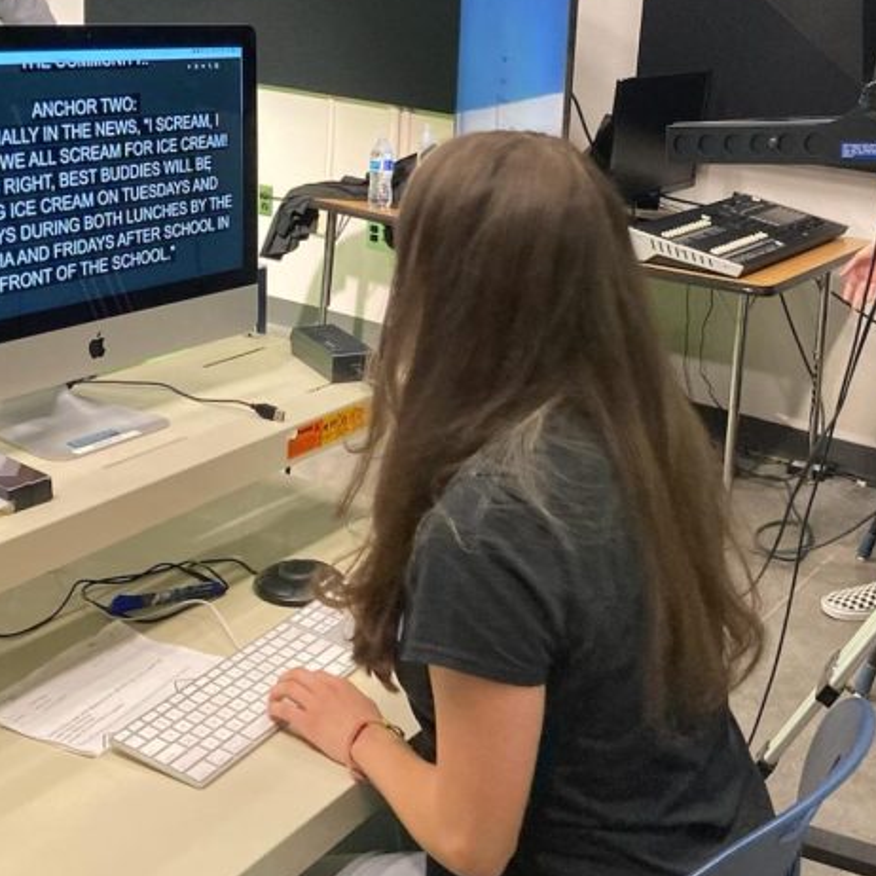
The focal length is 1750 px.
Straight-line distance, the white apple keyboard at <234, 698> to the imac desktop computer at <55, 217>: 1.8ft.
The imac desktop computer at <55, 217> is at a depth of 6.3ft.
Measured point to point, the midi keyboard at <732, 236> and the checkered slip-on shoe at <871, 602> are 2.8ft apart.
